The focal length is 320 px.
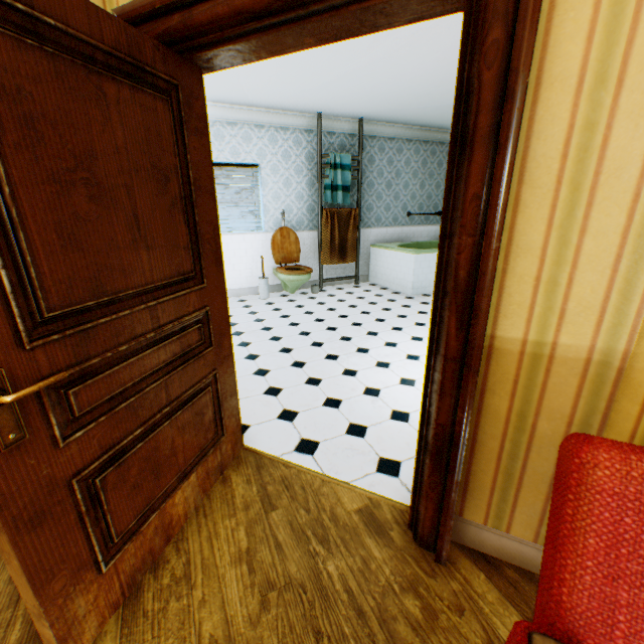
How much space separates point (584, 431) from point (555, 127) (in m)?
1.09

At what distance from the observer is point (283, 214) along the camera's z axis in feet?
19.9

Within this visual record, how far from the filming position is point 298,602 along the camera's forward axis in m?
1.40

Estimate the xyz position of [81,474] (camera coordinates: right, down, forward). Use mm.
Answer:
(-864, 546, 1154)

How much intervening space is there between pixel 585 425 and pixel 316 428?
1703mm

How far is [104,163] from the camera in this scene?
113cm

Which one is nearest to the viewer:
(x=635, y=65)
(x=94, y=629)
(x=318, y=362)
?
(x=635, y=65)

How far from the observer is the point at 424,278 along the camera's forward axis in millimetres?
6250

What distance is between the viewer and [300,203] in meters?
6.27

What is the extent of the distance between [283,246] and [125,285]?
201 inches

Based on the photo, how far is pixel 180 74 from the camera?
1.44m

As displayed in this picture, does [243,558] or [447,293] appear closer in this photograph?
[447,293]

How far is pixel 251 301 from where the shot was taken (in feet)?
19.5

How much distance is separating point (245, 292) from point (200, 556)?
5.12 meters

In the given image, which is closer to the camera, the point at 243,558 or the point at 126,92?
the point at 126,92

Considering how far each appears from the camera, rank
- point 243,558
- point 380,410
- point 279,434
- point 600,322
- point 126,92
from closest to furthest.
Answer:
point 600,322
point 126,92
point 243,558
point 279,434
point 380,410

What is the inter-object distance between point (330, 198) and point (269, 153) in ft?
4.50

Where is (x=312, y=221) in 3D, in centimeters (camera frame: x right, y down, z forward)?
(-19, -202, 648)

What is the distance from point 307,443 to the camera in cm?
234

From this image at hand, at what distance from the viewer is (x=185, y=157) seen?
151cm

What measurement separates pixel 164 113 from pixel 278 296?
16.1ft

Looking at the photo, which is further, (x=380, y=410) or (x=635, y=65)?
(x=380, y=410)

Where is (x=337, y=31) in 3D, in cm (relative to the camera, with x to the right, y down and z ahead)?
(6, -112, 124)
